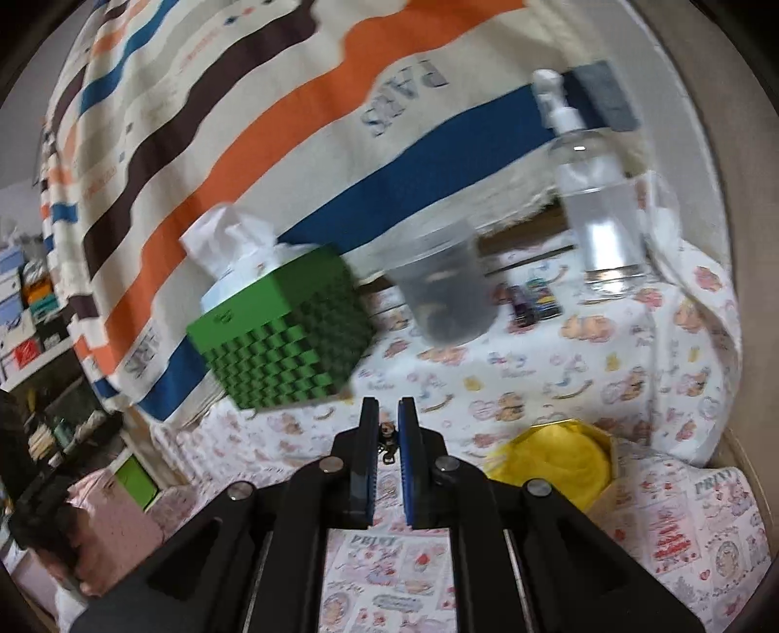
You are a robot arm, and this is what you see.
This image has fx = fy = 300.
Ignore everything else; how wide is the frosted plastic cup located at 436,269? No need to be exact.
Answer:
About 8 cm, judging by the image.
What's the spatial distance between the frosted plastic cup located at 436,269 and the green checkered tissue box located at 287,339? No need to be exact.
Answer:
It comes to 15 cm.
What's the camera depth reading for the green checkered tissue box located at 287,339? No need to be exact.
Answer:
Its depth is about 27 cm.
